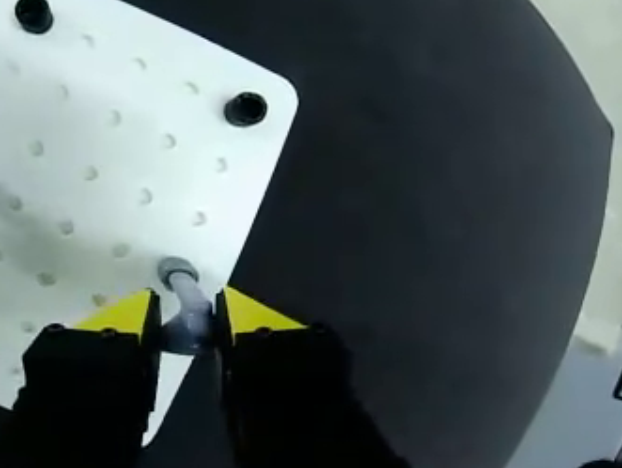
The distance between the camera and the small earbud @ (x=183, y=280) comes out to 12.3 cm.
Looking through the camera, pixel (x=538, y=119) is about 23.2 cm away.
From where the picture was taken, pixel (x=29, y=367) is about 7.5 cm away.
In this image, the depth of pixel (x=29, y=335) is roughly 11.1 cm.
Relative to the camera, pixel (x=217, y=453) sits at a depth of 15.6 cm.
